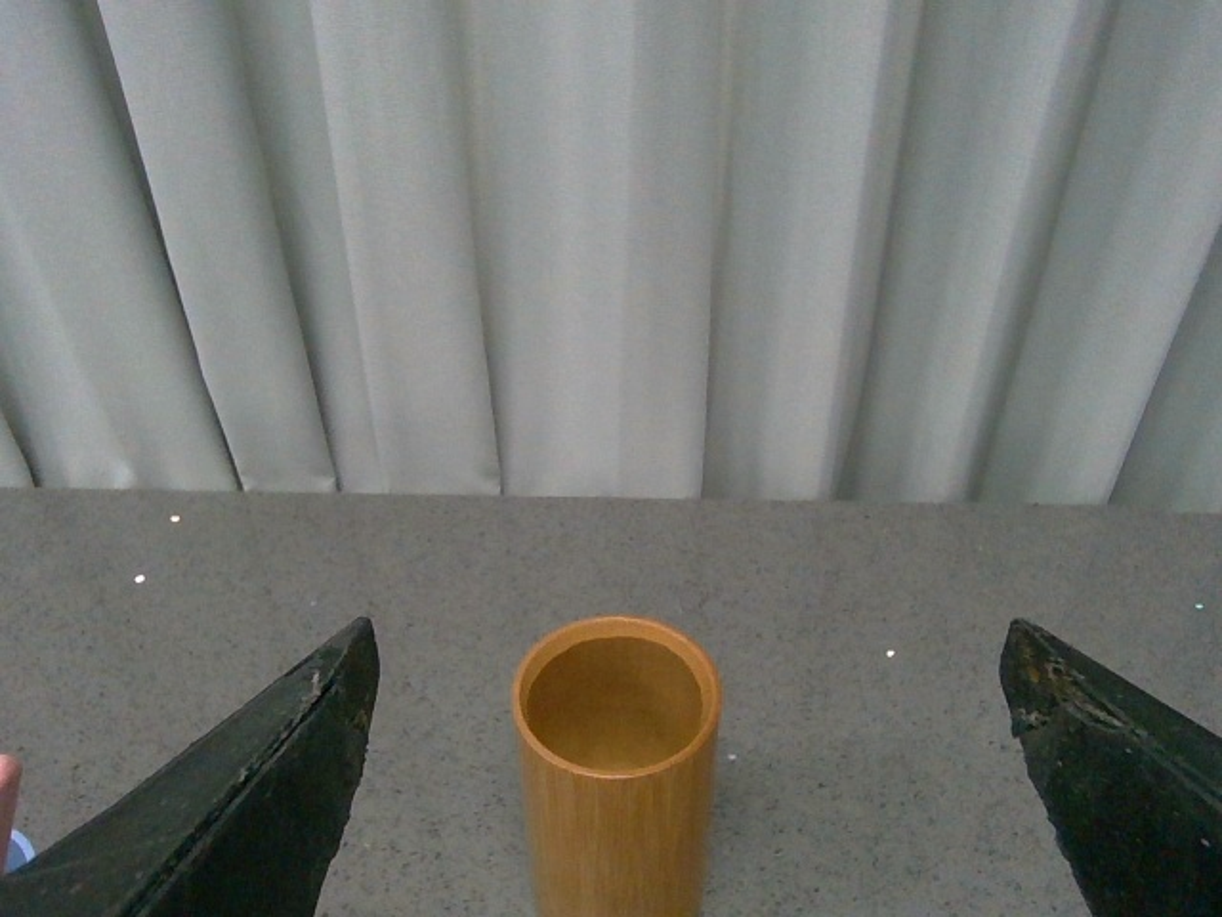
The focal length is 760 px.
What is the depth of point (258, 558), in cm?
56.8
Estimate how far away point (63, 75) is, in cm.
48.3
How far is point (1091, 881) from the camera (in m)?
0.084
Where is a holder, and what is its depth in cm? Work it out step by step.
Location: (615, 774)
Opposite edges: (522, 766), (715, 766)
Size in the image = 715 - 522 = 193 px
Real size ~ 7.0 cm
Depth = focal length * real size / size in the image = 760 * 7.0 / 193 = 27.6 cm
